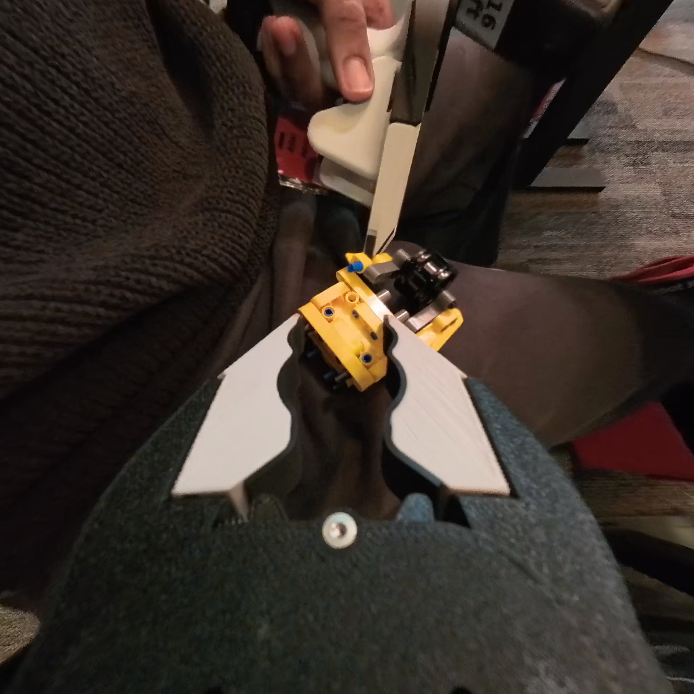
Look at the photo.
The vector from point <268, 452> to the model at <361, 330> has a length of 0.10 m.
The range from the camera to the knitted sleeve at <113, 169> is 0.11 m.
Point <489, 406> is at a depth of 0.08 m.
